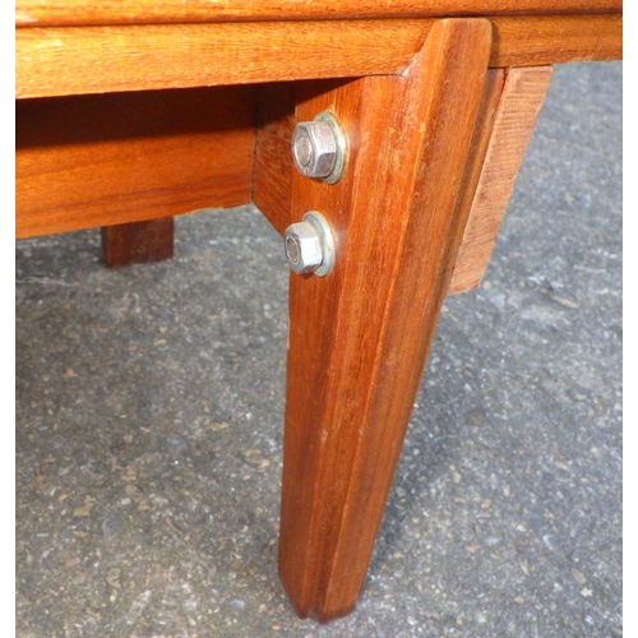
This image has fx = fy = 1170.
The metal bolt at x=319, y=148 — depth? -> around 370mm
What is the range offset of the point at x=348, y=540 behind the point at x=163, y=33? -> around 186mm
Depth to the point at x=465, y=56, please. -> around 349mm
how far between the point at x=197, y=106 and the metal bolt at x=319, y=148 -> around 106mm
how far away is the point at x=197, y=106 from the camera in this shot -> around 460mm
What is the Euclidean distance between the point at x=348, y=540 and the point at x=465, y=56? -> around 226mm
